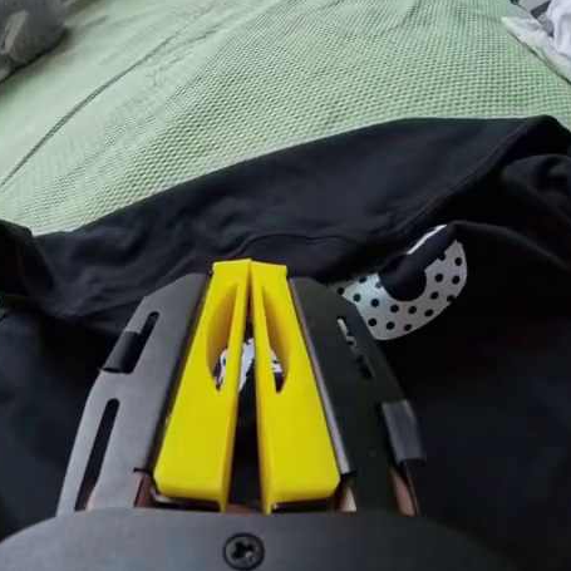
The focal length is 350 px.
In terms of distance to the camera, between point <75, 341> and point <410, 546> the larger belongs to point <75, 341>.
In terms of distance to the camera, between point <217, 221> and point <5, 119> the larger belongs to point <5, 119>.
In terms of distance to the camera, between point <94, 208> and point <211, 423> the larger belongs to point <94, 208>.
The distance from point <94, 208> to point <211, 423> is 33.4 centimeters.
